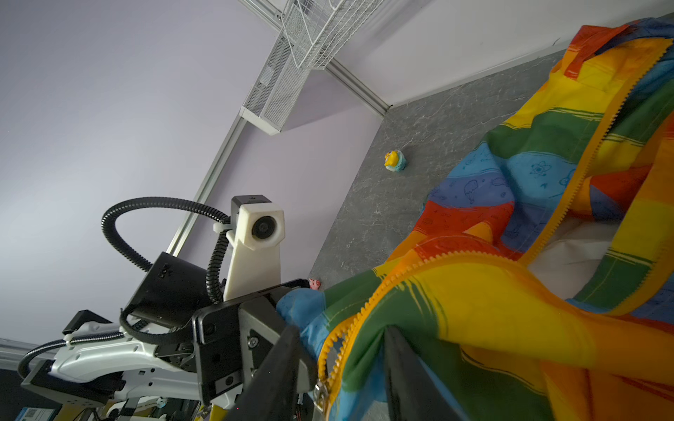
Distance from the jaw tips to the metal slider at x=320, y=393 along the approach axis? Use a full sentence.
The metal slider at x=320, y=393 lies ahead of the gripper tips, along the gripper axis, by 0.9cm.
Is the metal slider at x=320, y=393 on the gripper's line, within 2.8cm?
No.
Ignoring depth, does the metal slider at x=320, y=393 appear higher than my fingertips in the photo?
No.
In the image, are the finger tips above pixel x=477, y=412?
Yes.
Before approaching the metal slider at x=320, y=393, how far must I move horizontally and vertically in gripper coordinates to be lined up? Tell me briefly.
You'd move 1.0cm to the left and 5.6cm down.
